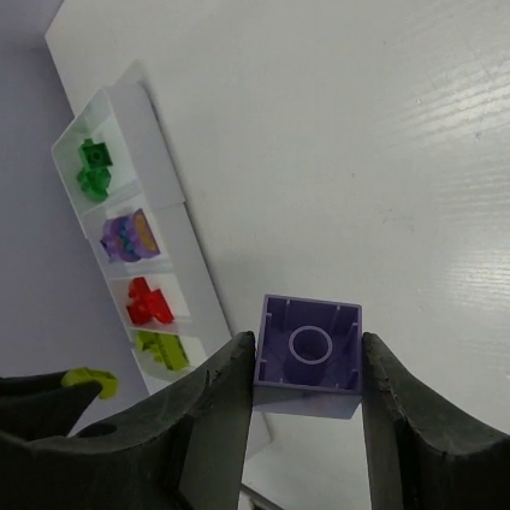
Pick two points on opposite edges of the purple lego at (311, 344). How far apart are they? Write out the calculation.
Actual span ≈ 3.5 cm
Edges: (305, 414), (315, 301)
Apparent span = √((315 − 305)² + (414 − 301)²) = 113 px
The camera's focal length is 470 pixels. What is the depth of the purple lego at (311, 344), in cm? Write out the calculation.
Depth = focal length × actual span / apparent span = 470 × 3.5 / 113 = 14.6 cm
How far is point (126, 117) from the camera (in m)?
0.482
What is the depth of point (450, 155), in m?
0.272
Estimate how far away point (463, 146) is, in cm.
26.4
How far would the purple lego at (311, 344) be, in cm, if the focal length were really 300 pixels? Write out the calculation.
Depth = focal length × actual span / apparent span = 300 × 3.5 / 113 = 9.3 cm
